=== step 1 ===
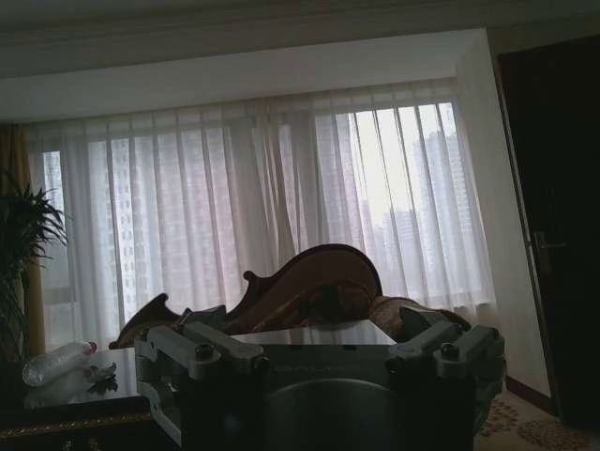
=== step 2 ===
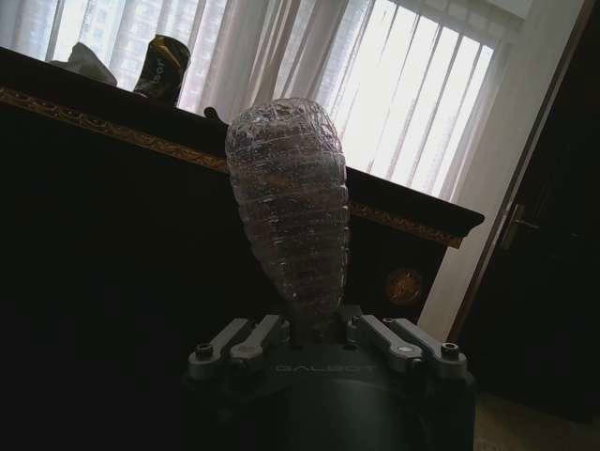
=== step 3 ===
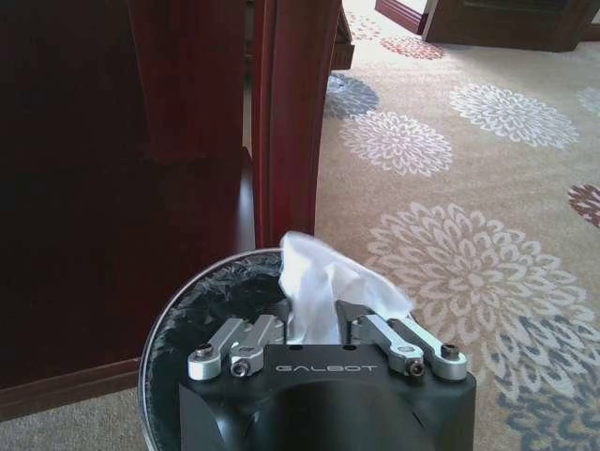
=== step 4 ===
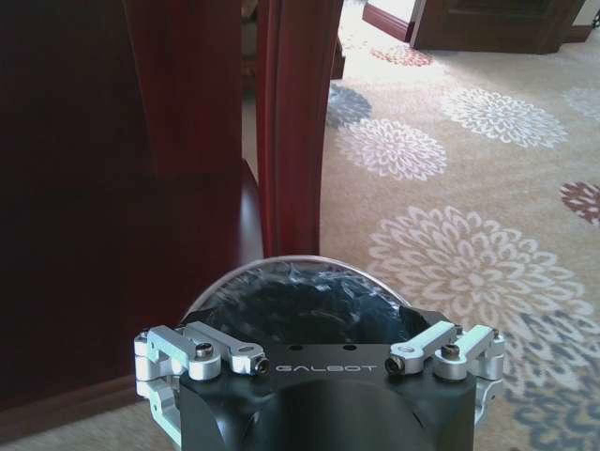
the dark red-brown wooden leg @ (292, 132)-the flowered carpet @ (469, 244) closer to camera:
The dark red-brown wooden leg.
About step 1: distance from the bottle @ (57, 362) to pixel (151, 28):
6 ft.
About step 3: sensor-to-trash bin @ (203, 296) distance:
1 ft.
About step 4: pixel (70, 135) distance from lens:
2 ft.
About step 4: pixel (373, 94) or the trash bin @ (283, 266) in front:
The trash bin @ (283, 266).
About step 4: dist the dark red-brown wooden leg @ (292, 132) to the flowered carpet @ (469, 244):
2 ft.
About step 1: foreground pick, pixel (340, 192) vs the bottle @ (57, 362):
The bottle @ (57, 362).
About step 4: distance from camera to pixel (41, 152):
2 ft.
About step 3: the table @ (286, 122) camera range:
1 ft.
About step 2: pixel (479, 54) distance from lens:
6 ft.
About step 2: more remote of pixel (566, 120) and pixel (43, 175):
Pixel (566, 120).
